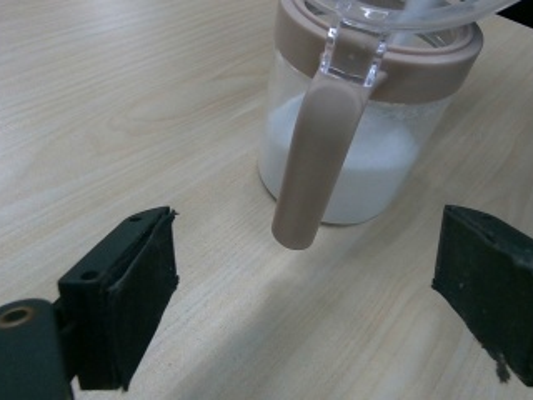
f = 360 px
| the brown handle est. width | 16 millimetres |
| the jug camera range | 102 millimetres |
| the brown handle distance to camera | 102 millimetres |
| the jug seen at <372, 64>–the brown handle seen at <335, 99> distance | 14 millimetres |
